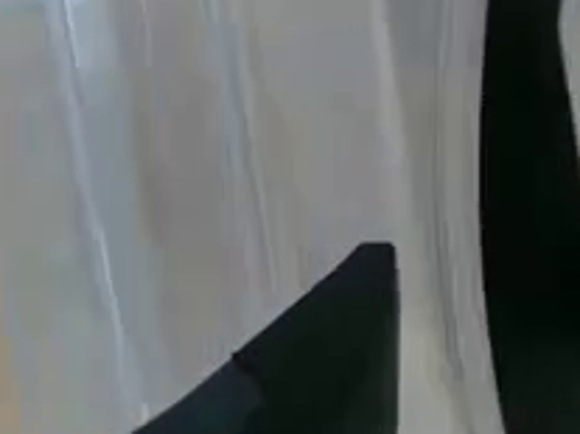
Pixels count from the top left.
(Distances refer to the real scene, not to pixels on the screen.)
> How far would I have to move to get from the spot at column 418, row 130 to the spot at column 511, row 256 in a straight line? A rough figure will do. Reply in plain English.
Somewhere around 15 centimeters.
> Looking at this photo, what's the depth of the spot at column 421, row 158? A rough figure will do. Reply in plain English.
25 centimeters.
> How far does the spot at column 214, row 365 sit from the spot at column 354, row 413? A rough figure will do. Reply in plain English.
My estimate is 22 centimeters.
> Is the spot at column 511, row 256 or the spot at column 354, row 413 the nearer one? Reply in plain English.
The spot at column 354, row 413.
